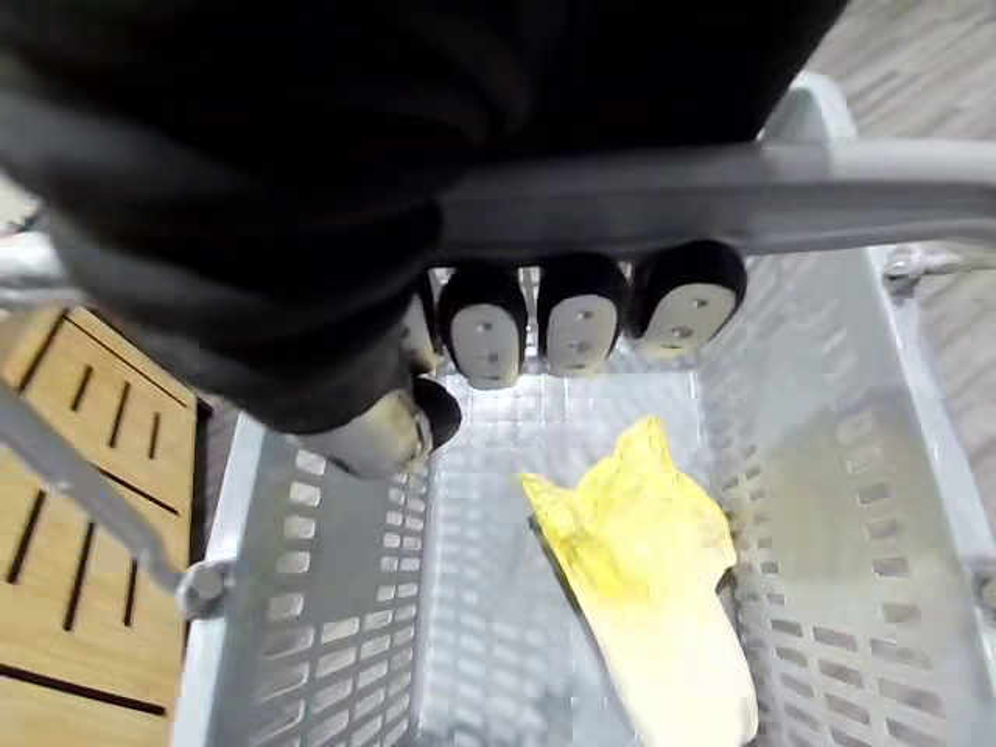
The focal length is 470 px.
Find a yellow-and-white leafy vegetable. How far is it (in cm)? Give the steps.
Location: (654, 578)
Edge pixels: (590, 631), (734, 560)
Size in pixels = √((734 − 590)² + (631 − 560)²) = 161 px
Real size ≈ 10.0 cm
Distance = focal length × real size / size in pixels = 470 × 10.0 / 161 = 29.2 cm
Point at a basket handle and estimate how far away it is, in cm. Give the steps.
Location: (654, 193)
Edge pixels: (710, 148), (714, 237)
Size in pixels = √((714 − 710)² + (237 − 148)²) = 89 px
Real size ≈ 1.4 cm
Distance = focal length × real size / size in pixels = 470 × 1.4 / 89 = 7.4 cm
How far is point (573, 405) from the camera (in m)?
0.37
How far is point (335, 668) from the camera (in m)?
0.23
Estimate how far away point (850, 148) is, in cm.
6.9
